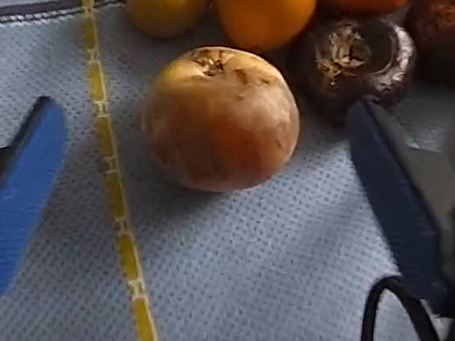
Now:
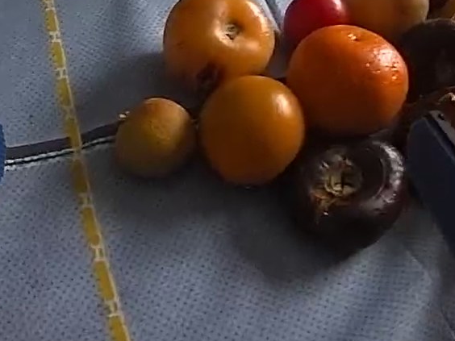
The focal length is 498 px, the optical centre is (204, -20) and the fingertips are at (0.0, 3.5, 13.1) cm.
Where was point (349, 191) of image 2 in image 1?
[356, 64]
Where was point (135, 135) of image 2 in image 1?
out of view
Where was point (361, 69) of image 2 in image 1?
out of view
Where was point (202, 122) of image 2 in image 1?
out of view
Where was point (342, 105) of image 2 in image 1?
out of view
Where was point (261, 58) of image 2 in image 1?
out of view
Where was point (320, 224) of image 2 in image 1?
[326, 93]
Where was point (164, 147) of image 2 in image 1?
[175, 2]
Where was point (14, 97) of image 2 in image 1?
out of view
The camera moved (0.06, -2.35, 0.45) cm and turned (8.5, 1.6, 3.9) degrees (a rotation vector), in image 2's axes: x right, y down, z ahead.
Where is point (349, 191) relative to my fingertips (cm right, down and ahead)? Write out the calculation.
Match in image 1: (356, 64)
Lens distortion: too large to triangulate
Estimated depth ≈ 15.5 cm
Right of the camera ≈ 5.0 cm
Down from the camera ≈ 7.3 cm
From the fingertips = (right, down, depth) - fingertips = (5.0, 7.3, 15.5) - (0.0, 3.5, 13.1) = (5.0, 3.8, 2.4) cm
Would closing now pinch that exact spot? no
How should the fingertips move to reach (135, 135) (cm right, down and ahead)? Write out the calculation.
Match in image 1: out of view, so can't triangulate
Estimated depth ≈ 16.4 cm
Right of the camera ≈ -2.4 cm
Down from the camera ≈ 5.3 cm
From the fingertips = (right, down, depth) - fingertips = (-2.4, 5.3, 16.4) - (0.0, 3.5, 13.1) = (-2.4, 1.8, 3.3) cm
Would closing now pinch that exact spot? no
